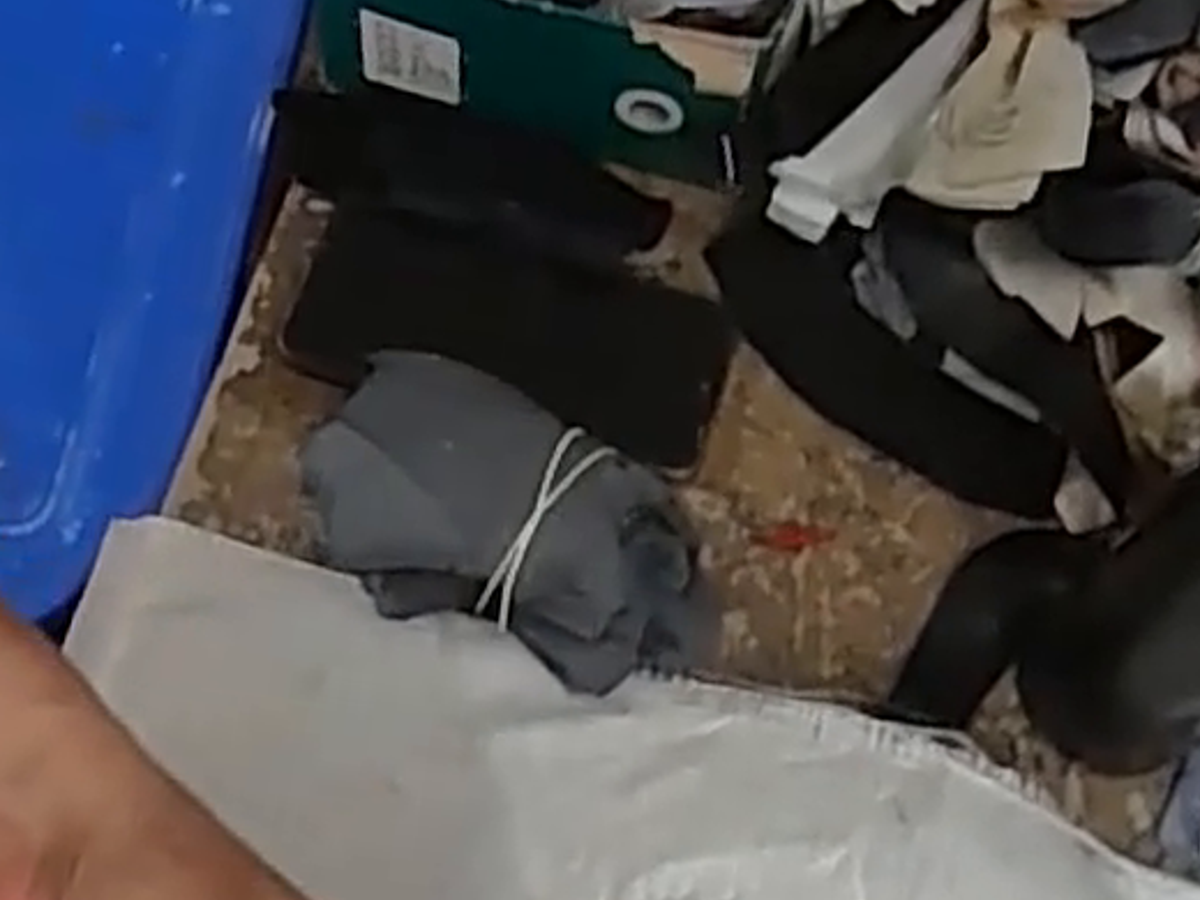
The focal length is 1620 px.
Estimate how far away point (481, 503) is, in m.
0.524
